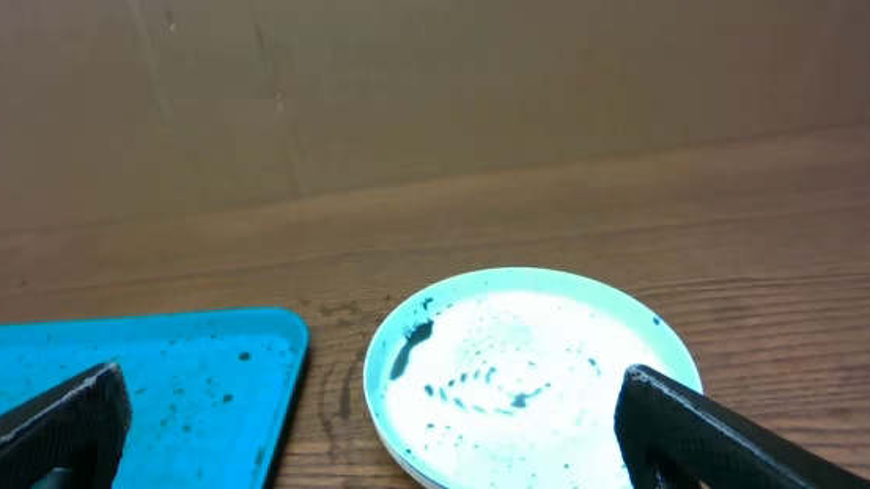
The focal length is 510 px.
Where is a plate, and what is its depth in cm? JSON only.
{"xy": [502, 352], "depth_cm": 32.9}
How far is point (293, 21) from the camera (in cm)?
56.3
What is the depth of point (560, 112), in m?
0.582
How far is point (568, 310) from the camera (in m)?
0.345
